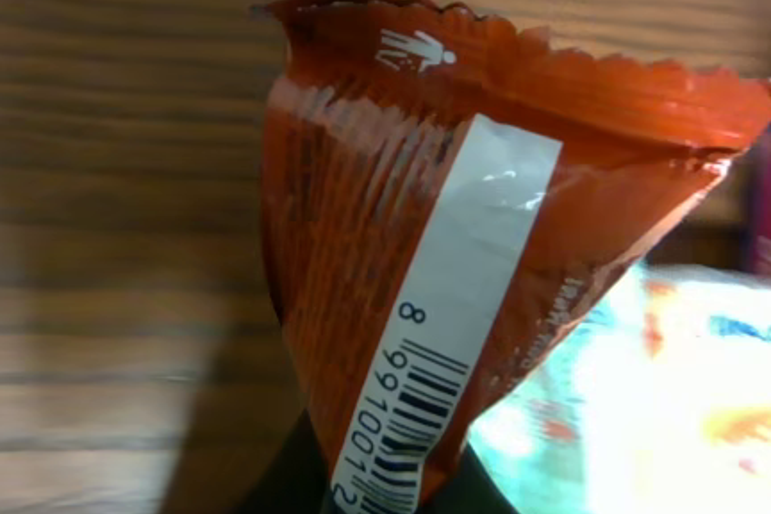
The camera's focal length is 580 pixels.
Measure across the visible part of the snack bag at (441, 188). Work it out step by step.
Physical size ≈ 4.2 cm
Edges: (289, 49), (581, 316)
Size in pixels = √((581 - 289)² + (316 - 49)²) = 396 px
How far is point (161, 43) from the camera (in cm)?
12.2
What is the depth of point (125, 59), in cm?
12.0
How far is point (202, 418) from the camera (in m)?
0.128
